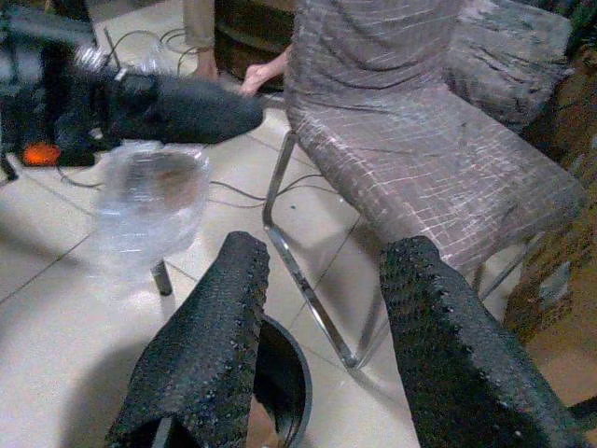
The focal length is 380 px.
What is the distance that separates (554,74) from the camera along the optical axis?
0.982 meters

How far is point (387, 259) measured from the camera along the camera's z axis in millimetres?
102

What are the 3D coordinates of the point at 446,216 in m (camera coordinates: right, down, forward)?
(0.222, -0.005, 0.567)

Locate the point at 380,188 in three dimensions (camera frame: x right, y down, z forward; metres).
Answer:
(0.128, -0.048, 0.592)

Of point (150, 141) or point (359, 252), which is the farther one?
point (359, 252)

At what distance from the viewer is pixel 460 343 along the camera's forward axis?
0.209 ft

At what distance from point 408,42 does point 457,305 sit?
81.9cm

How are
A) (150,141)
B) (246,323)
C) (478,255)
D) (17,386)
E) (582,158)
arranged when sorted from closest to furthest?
(246,323)
(150,141)
(478,255)
(17,386)
(582,158)

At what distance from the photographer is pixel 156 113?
6.60 inches

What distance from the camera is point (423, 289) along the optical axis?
0.079m

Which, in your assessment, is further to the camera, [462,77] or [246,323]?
[462,77]

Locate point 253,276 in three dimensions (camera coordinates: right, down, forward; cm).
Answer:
(-1.0, 1.2, 8.1)

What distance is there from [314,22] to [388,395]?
2.451 feet

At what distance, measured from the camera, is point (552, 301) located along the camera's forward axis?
78.0 centimetres

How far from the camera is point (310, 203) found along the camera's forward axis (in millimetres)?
1137

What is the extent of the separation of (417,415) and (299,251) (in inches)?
37.01

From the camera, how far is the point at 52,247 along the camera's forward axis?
36.70 inches

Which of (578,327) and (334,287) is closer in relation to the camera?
(578,327)

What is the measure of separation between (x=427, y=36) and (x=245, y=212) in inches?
24.60

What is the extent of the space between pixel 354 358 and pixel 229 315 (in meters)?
0.832

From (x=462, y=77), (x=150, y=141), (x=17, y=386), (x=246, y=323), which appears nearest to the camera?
(x=246, y=323)

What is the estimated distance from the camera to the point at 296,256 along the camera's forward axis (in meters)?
1.009

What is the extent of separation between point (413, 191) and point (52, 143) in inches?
20.28
